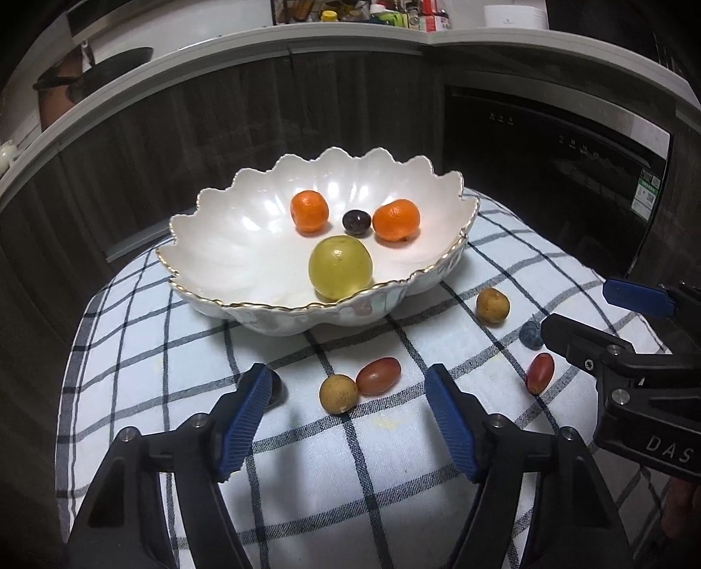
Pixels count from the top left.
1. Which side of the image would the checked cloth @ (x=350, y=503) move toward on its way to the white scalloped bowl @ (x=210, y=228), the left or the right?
left
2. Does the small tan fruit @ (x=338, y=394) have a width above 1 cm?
Yep
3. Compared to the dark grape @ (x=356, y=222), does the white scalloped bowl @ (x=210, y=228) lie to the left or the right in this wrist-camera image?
left
